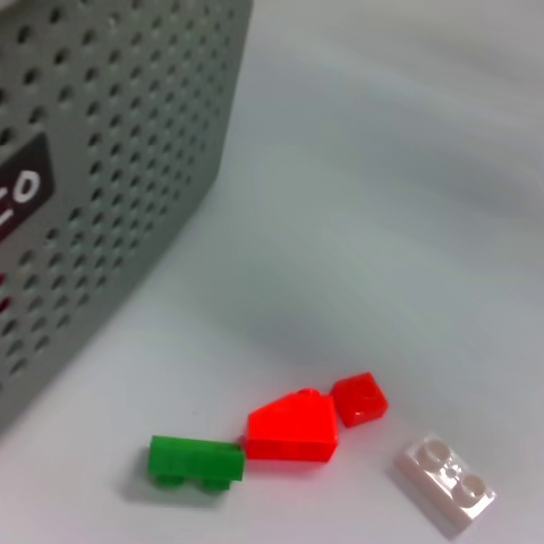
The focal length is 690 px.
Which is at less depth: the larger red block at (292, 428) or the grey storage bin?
the grey storage bin
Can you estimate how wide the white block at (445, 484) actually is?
1.8 cm
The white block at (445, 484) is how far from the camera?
23.8 cm
